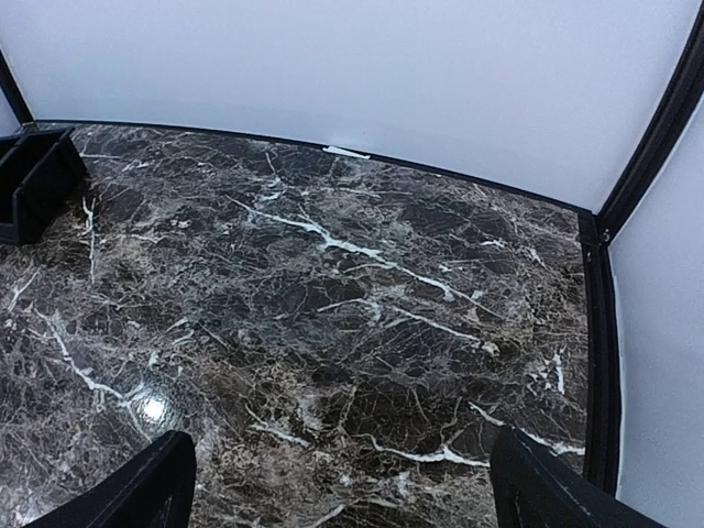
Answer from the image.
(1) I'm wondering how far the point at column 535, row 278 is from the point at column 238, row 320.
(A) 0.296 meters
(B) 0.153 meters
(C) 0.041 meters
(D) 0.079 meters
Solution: A
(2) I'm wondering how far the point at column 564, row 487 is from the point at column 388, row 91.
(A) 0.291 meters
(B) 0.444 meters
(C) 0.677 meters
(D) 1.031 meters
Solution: B
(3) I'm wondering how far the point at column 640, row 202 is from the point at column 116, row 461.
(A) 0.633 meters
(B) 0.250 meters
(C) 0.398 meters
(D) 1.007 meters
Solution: A
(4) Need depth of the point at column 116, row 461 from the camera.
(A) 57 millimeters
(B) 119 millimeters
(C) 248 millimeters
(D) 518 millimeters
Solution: C
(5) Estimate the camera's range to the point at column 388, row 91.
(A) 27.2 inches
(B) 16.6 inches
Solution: B
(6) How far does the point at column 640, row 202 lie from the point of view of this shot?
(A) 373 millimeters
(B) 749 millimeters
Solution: A
